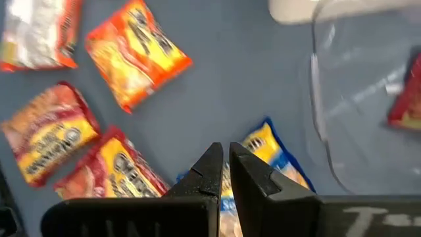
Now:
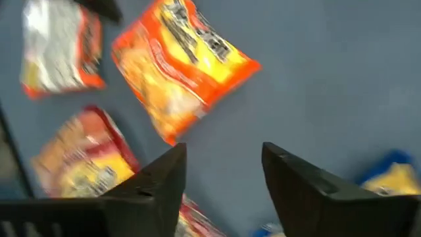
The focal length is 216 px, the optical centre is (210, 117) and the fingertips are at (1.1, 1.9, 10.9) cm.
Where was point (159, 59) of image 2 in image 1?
[123, 50]
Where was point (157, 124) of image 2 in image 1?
[117, 96]
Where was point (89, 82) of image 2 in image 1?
[63, 62]
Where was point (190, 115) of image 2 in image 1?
[142, 91]
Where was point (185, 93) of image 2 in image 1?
[141, 75]
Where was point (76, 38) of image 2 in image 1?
[56, 27]
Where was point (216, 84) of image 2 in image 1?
[163, 71]
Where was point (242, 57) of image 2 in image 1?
[181, 54]
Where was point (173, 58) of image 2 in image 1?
[133, 50]
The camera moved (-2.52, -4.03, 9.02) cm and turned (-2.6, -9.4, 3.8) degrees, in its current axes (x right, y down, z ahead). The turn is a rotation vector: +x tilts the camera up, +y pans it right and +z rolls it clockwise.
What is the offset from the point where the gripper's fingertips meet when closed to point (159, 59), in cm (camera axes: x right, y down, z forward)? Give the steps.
In image 1: (123, 50)
Lens distortion: small
Corrected for the turn = (123, 50) rotated by (2.6, 9.4, -3.8) degrees = (157, 47)
Parallax in y = 47 - 59 = -12 px
Pixels from centre = 47 - 117 = -70 px
Depth = (focal length × move down - pixels from centre × move ahead) / parallax = (216 × (-4.03) - (-70) × 9.02) / (-12) = (-870.48 - (-631.4)) / (-12) = -239.08 / (-12) = 19.9 cm
Right of the camera = (x - centre x) × depth / focal length = (159 - 210) × 19.9 / 216 = -4.7 cm
Down from the camera = (y - centre y) × depth / focal length = (59 - 117) × 19.9 / 216 = -5.3 cm
Offset = (right, down, depth) - fingertips = (-4.7, -5.3, 19.9) - (1.1, 1.9, 10.9) = (-5.8, -7.2, 9.0) cm
Would closing now pinch that exact spot? no
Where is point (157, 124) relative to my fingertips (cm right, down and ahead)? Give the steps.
In image 1: (117, 96)
Lens distortion: small
Corrected for the turn = (117, 96) rotated by (2.6, 9.4, -3.8) degrees = (155, 92)
Parallax in y = 92 - 124 = -32 px
Pixels from centre = 92 - 117 = -25 px
Depth = (focal length × move down - pixels from centre × move ahead) / parallax = (216 × (-4.03) - (-25) × 9.02) / (-32) = (-870.48 - (-225.5)) / (-32) = -644.98 / (-32) = 20.2 cm
Right of the camera = (x - centre x) × depth / focal length = (157 - 210) × 20.2 / 216 = -5.0 cm
Down from the camera = (y - centre y) × depth / focal length = (124 - 117) × 20.2 / 216 = 0.7 cm
Offset = (right, down, depth) - fingertips = (-5.0, 0.7, 20.2) - (1.1, 1.9, 10.9) = (-6.1, -1.2, 9.3) cm
Would closing now pinch that exact spot? no
